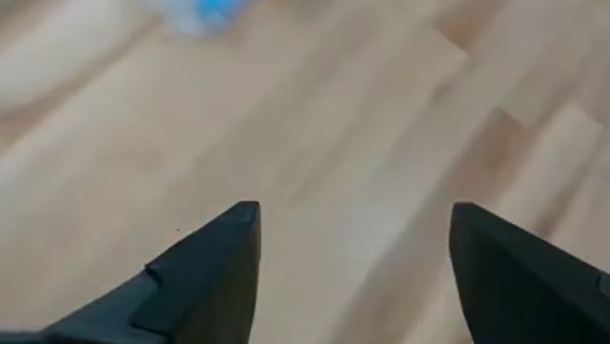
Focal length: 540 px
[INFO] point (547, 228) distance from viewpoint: 15.3 in
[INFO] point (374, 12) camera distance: 16.4 in
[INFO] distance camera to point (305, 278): 13.7 in
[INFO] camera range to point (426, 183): 15.0 in
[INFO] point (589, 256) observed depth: 15.2 in
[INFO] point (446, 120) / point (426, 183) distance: 2.1 in
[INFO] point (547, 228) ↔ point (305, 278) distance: 7.2 in
